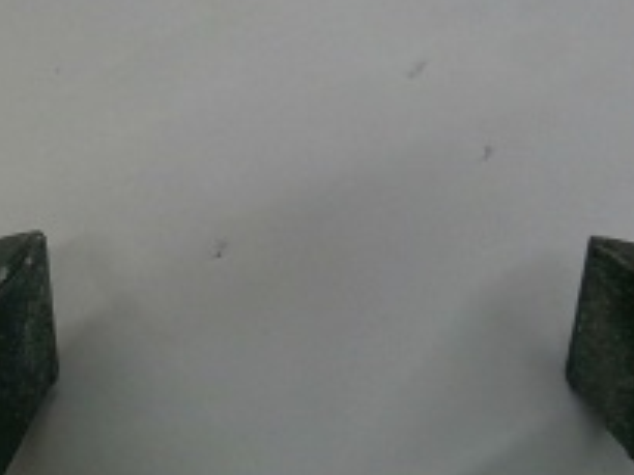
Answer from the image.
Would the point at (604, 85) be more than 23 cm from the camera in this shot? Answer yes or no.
no
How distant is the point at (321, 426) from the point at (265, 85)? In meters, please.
~0.064 m
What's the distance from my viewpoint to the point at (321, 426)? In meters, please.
~0.098 m
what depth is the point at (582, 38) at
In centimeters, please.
~14.0 cm
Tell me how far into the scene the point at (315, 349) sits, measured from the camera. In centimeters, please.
~10.4 cm
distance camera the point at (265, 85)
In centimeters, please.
~12.8 cm
